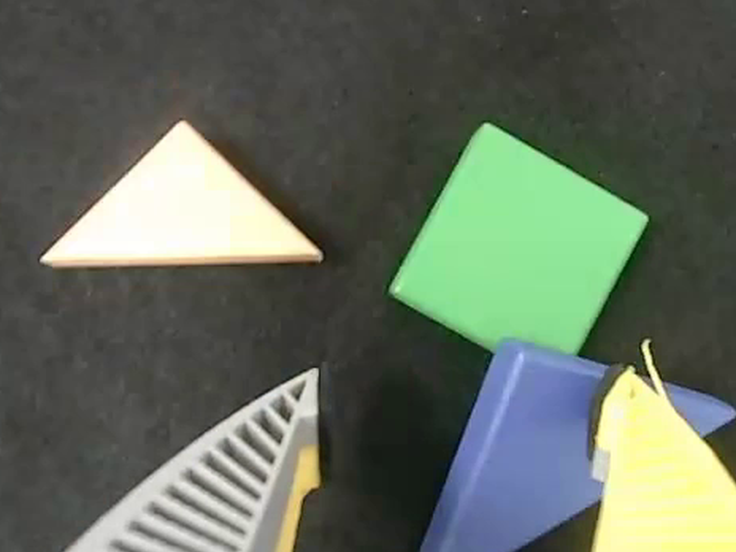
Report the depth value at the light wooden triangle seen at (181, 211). Around 12.7 centimetres
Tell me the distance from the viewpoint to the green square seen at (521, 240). Around 12.5 centimetres
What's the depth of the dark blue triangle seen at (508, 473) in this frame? Around 12.1 centimetres
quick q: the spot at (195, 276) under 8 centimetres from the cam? No
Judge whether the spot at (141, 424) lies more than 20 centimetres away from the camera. No
